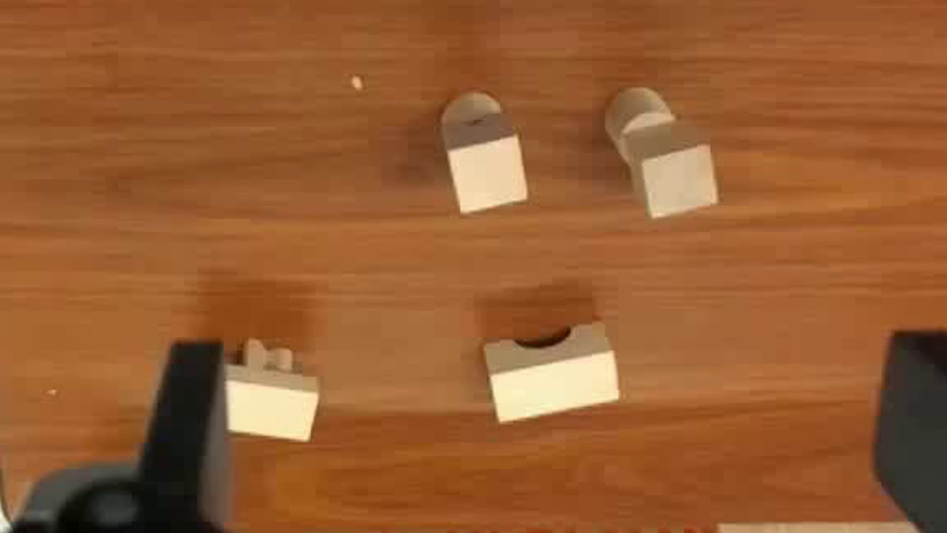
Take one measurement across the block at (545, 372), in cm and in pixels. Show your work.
Real size ≈ 6.2 cm
Opposite edges: (490, 383), (613, 360)
Apparent size = √((613 - 490)² + (383 - 360)²) = 125 px
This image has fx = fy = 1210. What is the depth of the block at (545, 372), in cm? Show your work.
Distance from the camera = focal length · real size / apparent size = 1210 · 6.2 / 125 = 60.0 cm
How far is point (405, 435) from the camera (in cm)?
65.2
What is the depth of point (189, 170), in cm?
56.9
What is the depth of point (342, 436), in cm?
65.2
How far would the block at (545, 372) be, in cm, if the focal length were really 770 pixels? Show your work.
Distance from the camera = focal length · real size / apparent size = 770 · 6.2 / 125 = 38.2 cm
